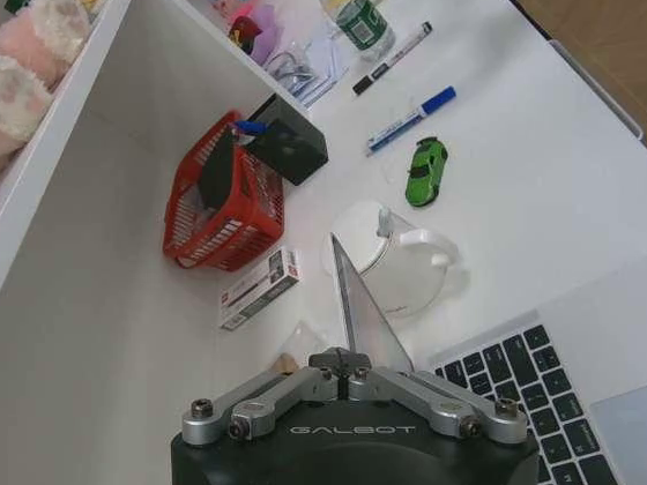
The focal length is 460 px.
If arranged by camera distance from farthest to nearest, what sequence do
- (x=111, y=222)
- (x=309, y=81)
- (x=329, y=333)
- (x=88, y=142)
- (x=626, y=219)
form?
(x=309, y=81) > (x=88, y=142) > (x=111, y=222) > (x=329, y=333) > (x=626, y=219)

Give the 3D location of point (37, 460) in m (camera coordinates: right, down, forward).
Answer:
(-0.283, 0.216, 0.434)

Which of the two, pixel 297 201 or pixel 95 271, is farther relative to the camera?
pixel 297 201

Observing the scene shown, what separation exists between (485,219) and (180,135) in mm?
566

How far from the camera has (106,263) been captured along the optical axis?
0.617 metres

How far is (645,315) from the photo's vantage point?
1.035 ft

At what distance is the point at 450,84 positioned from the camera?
1.942ft

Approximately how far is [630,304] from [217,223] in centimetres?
47.8

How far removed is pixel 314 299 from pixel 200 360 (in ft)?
0.687

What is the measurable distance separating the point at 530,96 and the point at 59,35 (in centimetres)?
49.5

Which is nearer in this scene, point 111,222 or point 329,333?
point 329,333

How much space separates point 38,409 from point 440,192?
490 mm

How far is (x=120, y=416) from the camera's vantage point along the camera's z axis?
0.521 metres

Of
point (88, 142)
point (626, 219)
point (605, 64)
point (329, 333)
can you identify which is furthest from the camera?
point (605, 64)

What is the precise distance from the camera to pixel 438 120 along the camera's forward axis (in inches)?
22.66

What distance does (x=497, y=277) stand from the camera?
0.416 metres

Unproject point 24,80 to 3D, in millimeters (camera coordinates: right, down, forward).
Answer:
(-269, -146, 406)

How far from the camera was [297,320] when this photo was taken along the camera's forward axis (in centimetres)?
58.5

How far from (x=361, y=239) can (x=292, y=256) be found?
0.773ft

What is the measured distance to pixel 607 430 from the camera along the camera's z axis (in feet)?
0.976

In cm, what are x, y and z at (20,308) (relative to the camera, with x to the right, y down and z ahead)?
(-34.0, 7.5, 49.7)

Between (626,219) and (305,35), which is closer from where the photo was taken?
(626,219)

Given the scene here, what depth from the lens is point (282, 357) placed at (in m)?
0.548
